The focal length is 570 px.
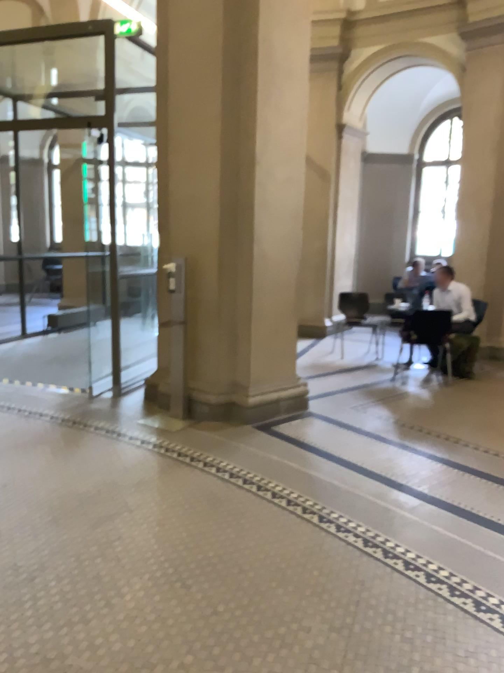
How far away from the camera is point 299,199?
15.6 feet

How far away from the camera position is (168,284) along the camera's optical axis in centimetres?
485

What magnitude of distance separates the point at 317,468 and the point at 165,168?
9.02 feet

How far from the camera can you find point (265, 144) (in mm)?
4434

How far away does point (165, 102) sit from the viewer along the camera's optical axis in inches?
183

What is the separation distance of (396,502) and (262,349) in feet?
5.98

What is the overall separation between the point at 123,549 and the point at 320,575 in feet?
3.12

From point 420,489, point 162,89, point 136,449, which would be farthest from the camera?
point 162,89

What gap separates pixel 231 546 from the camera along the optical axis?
9.15 feet

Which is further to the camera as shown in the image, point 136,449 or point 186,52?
point 186,52

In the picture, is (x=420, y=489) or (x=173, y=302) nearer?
(x=420, y=489)

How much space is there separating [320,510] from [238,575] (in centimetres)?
78

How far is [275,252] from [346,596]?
9.36 ft

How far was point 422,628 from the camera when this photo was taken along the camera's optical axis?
227 centimetres

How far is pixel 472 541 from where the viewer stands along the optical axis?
2.91 m

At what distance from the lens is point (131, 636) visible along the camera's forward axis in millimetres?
2160

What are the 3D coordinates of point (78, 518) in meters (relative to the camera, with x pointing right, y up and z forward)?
(-0.94, -0.98, 3.04)

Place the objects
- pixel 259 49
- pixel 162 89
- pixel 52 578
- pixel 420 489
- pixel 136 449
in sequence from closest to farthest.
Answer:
pixel 52 578
pixel 420 489
pixel 136 449
pixel 259 49
pixel 162 89

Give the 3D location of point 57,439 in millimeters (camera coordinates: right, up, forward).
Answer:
(-1434, -766, 4156)

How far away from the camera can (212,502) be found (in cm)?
325

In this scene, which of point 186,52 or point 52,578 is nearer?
point 52,578

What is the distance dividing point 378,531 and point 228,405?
1.99 meters

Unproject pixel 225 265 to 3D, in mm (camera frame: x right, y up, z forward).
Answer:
(-222, 559, 4590)
